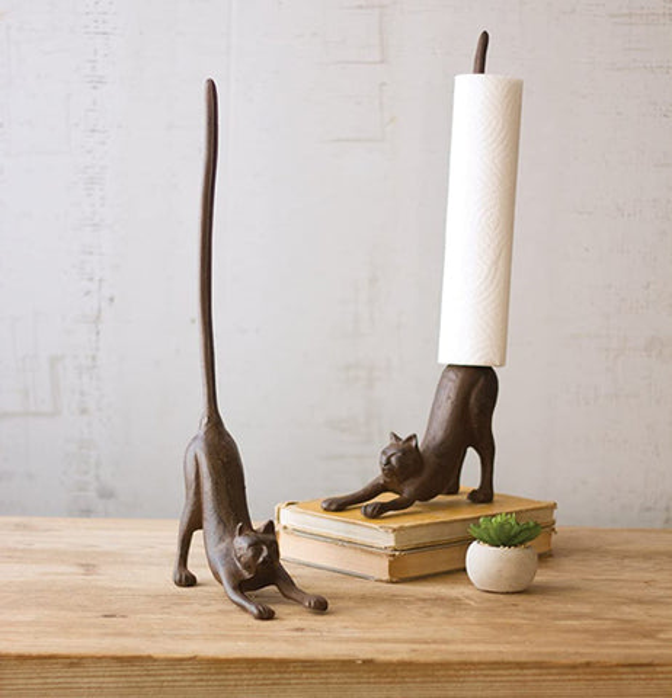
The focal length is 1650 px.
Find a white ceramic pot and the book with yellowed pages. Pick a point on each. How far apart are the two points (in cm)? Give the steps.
White ceramic pot: at (501, 567), depth ~ 147.2 cm
Book with yellowed pages: at (409, 522), depth ~ 151.0 cm
Offset in the image plane ~ 8.8 cm
Depth offset = 151.0 - 147.2 = 3.8 cm
Total distance = sqrt(offset in the image plane**2 + depth offset**2) = sqrt(8.8**2 + 3.8**2) = 9.6 cm
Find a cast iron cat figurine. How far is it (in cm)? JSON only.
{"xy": [226, 468], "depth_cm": 147.0}
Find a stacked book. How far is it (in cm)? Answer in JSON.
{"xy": [397, 534], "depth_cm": 149.9}
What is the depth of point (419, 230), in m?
1.99
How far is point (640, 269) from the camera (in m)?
2.00
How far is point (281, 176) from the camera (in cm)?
198.3
